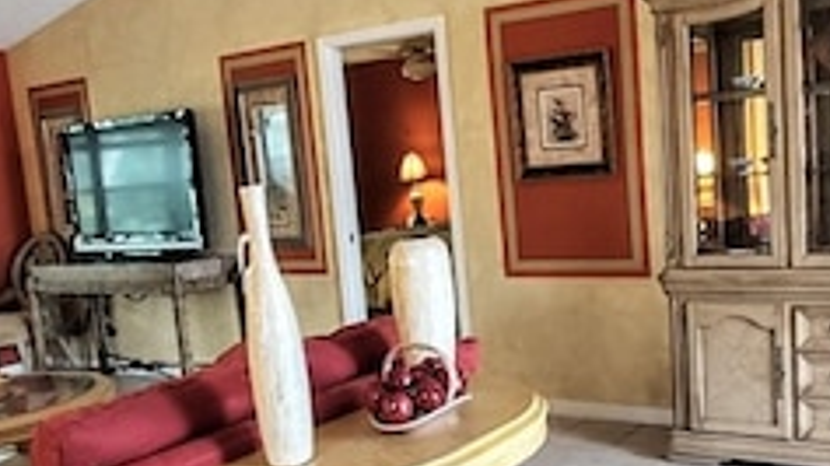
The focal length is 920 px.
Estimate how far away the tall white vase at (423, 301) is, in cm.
235.0
